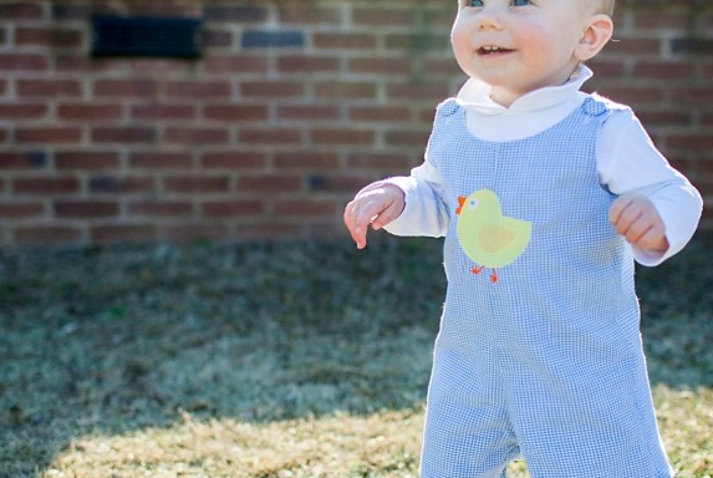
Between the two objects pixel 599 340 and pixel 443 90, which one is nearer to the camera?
pixel 599 340

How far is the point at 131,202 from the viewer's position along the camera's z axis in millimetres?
4791

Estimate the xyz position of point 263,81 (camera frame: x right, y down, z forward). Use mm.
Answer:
(-415, -701, 4696)

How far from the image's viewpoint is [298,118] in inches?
186

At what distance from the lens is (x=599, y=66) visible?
4.68 metres

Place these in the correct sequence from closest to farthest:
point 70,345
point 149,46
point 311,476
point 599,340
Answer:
point 599,340 < point 311,476 < point 70,345 < point 149,46

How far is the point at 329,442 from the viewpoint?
292 centimetres

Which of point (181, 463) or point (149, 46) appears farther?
point (149, 46)

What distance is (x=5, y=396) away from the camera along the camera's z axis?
327 centimetres

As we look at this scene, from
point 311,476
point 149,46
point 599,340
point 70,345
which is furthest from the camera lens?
point 149,46

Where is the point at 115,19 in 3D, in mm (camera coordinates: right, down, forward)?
(-1049, -955, 4603)

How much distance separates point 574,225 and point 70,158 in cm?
335

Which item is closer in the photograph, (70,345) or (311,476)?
(311,476)

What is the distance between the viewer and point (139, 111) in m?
4.71

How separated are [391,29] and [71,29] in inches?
55.0

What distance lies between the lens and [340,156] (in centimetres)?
477

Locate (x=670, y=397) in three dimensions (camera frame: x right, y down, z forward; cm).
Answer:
(97, 49, 322)

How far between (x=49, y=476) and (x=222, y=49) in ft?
8.02

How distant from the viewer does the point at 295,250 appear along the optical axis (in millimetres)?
4673

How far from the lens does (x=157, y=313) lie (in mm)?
4073

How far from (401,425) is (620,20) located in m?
2.47

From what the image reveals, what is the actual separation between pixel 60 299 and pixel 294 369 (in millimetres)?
1241

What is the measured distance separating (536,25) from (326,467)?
4.62 ft
